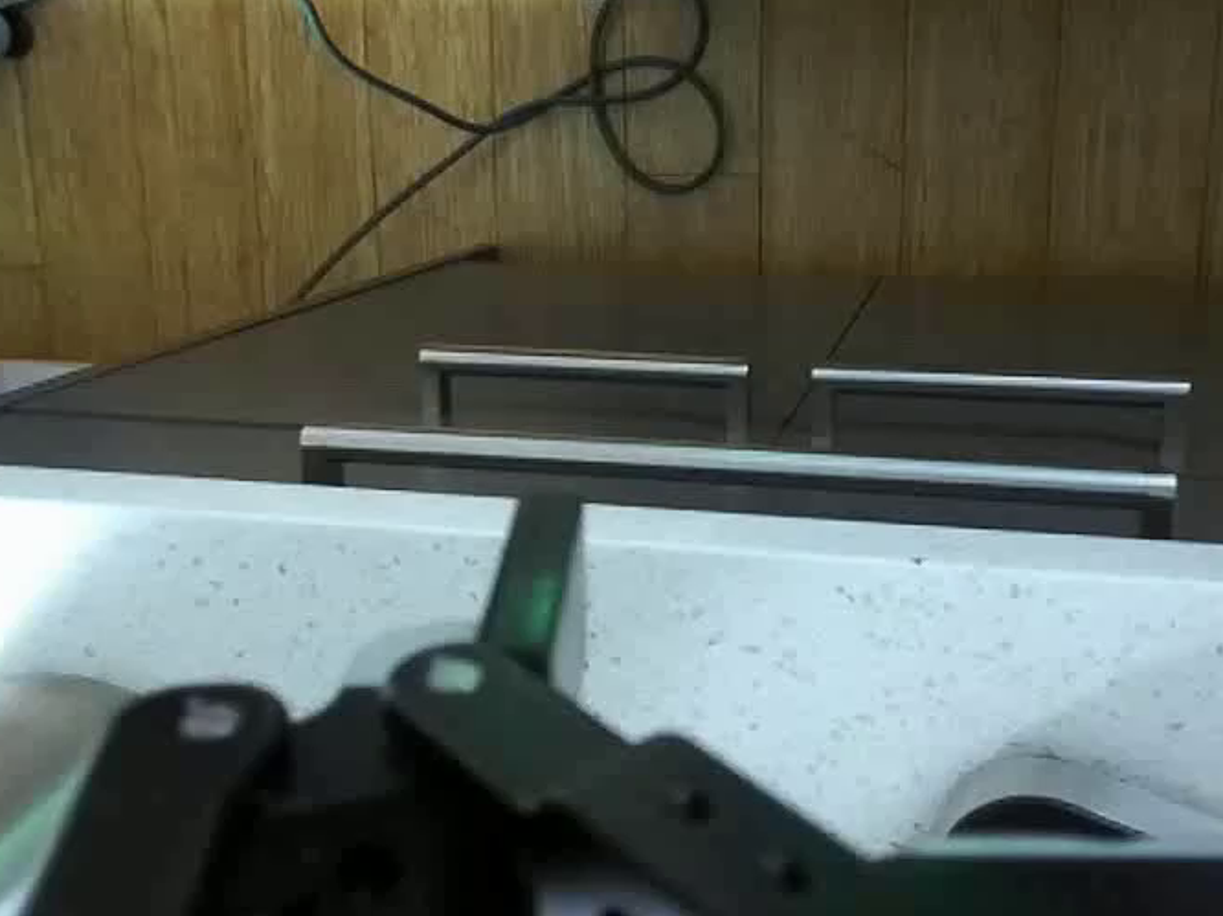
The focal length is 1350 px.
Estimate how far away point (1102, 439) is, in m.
0.627
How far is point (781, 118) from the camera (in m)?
1.331
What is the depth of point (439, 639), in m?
0.461
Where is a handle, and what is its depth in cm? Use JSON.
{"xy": [627, 459], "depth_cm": 50.5}
